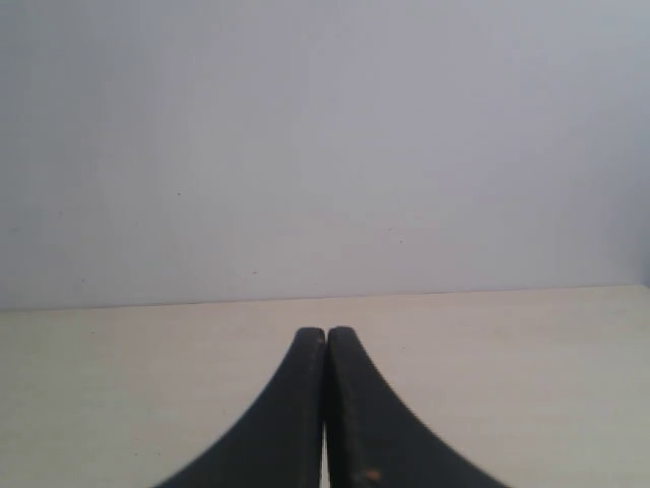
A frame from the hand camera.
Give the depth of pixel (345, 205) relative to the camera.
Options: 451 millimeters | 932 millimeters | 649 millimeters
649 millimeters
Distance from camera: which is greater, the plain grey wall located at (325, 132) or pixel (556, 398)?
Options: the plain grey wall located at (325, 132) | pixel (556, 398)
the plain grey wall located at (325, 132)
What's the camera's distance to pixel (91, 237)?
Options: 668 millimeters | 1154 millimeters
668 millimeters
